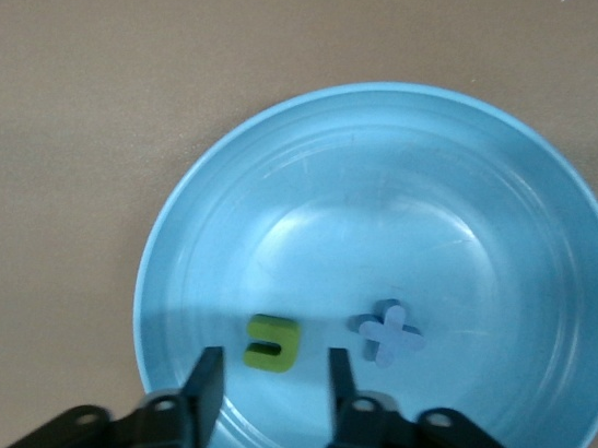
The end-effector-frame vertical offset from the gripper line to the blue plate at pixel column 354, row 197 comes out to 2.9 inches up.
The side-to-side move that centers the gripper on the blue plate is 1.3 inches right.
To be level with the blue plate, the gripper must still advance 1.1 inches.
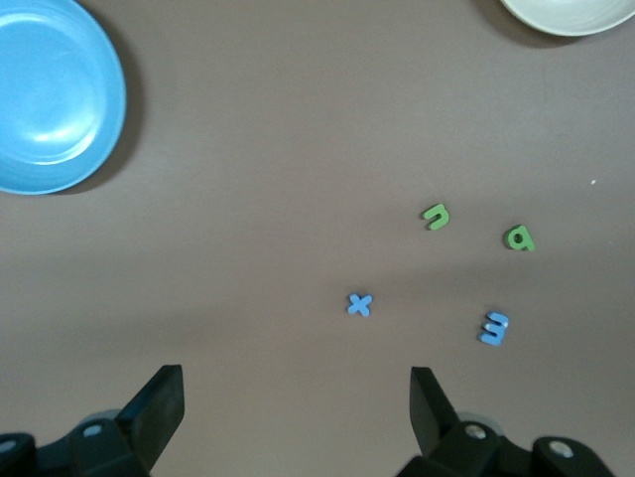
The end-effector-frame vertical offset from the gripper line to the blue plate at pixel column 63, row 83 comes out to 7.9 inches up.
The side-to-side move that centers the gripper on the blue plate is 9.8 inches left.
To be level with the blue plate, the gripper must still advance 9.4 inches.
